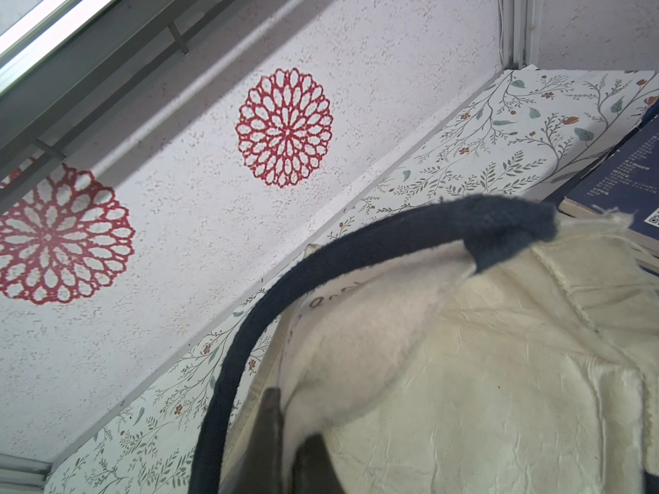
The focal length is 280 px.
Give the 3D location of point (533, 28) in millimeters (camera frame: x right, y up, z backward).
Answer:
(366, 373, -555)

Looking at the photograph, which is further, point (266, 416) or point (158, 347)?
point (158, 347)

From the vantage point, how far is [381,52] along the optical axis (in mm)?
449

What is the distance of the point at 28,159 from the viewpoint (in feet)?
0.690

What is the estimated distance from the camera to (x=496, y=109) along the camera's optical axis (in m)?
0.516

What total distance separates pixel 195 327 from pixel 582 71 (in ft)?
2.494

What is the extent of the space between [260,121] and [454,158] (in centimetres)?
32.2

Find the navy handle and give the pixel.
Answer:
(343,265)

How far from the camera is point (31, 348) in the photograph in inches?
14.85

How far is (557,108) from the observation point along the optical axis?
0.458 metres

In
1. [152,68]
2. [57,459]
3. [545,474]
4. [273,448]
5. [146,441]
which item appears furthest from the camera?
[57,459]

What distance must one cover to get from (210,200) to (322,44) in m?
0.274

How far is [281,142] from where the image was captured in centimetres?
43.9

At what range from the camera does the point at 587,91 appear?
45.2cm

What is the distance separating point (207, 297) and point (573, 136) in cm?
60.6

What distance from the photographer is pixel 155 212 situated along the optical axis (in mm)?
388

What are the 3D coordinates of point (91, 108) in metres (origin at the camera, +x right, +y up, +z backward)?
(-0.213, 0.117, -0.221)

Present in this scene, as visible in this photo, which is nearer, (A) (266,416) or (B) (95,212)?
(A) (266,416)
